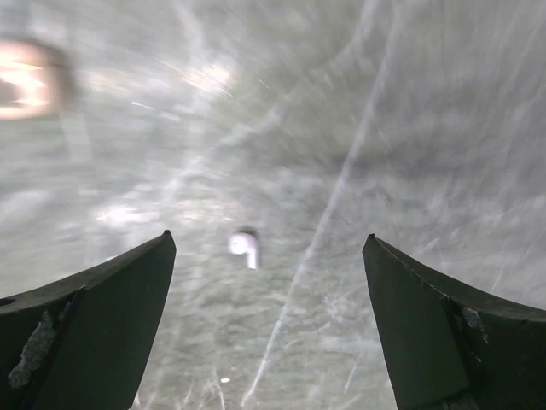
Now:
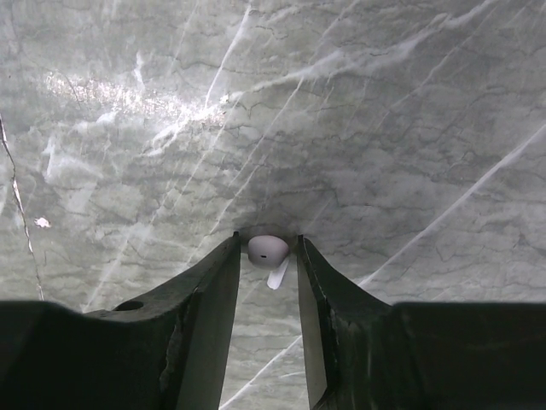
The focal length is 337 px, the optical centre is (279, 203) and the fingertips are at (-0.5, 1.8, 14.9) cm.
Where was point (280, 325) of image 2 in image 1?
[268, 300]
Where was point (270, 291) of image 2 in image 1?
[253, 274]
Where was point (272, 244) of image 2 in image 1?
[242, 237]
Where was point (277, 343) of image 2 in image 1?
[273, 317]
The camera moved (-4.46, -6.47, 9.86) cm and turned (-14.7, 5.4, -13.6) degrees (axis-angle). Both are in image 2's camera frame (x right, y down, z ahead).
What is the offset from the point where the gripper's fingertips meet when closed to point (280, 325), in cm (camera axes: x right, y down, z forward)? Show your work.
In image 1: (268, 300)
Lens distortion: small
With the camera's turn undone = (268, 300) rotated by (14.7, -5.4, 13.6) degrees = (225, 203)
Disparity in y = 203 - 325 = -122 px
Pixels from centre = 203 - 203 = 0 px
Depth = (focal length × move down - pixels from centre × move ahead) / disparity = (337 × (-6.47) - 0 × 9.86) / (-122) = (-2180.39 - 0) / (-122) = -2180.39 / (-122) = 17.9 cm
Right of the camera = (x - centre x) × depth / focal length = (280 - 279) × 17.9 / 337 = 0.1 cm
Down from the camera = (y - centre y) × depth / focal length = (325 - 203) × 17.9 / 337 = 6.5 cm
From the fingertips = (right, down, depth) - fingertips = (0.1, 6.5, 17.9) - (-0.5, 1.8, 14.9) = (0.6, 4.7, 3.0) cm
If I closed now, would that point be between the fingertips? no
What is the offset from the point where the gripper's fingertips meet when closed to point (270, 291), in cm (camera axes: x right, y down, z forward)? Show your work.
In image 1: (253, 274)
Lens distortion: small
With the camera's turn undone = (253, 274) rotated by (14.7, -5.4, 13.6) degrees = (216, 176)
Disparity in y = 176 - 291 = -115 px
Pixels from centre = 176 - 203 = -27 px
Depth = (focal length × move down - pixels from centre × move ahead) / disparity = (337 × (-6.47) - (-27) × 9.86) / (-115) = (-2180.39 - (-266.22)) / (-115) = -1914.17 / (-115) = 16.6 cm
Right of the camera = (x - centre x) × depth / focal length = (270 - 279) × 16.6 / 337 = -0.4 cm
Down from the camera = (y - centre y) × depth / focal length = (291 - 203) × 16.6 / 337 = 4.3 cm
From the fingertips = (right, down, depth) - fingertips = (-0.4, 4.3, 16.6) - (-0.5, 1.8, 14.9) = (0.1, 2.5, 1.7) cm
If I closed now, would that point be between the fingertips? no
